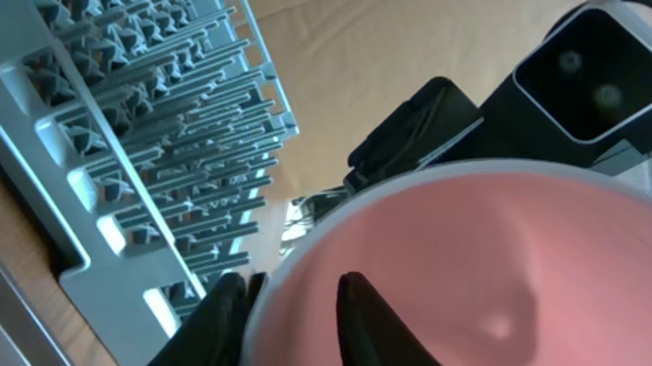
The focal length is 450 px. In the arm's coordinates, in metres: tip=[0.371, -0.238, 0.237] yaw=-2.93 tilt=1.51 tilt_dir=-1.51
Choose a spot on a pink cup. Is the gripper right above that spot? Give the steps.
Pink cup: at (550, 275)
Going straight down, the gripper lands: left of the picture
Error right in the picture ≈ 0.044 m
Error up in the picture ≈ 0.019 m
Picture right, in the arm's axes = (cos(yaw), sin(yaw)) = (cos(-2.93), sin(-2.93)) = (-0.978, -0.210)
Picture up, in the arm's axes = (-sin(yaw), cos(yaw)) = (0.210, -0.978)
Move = error right × picture right + error up × picture up = 0.044 × (-0.978, -0.210) + 0.019 × (0.210, -0.978) = (-0.039, -0.028) m
Goal = tip + move = (0.371, -0.238) + (-0.039, -0.028) = (0.332, -0.266) m
Length of the move = √((-0.039)² + (-0.028)²) = 0.048 m
Lined up (within 0.02 m)? 0.048 ≥ 0.02, so no
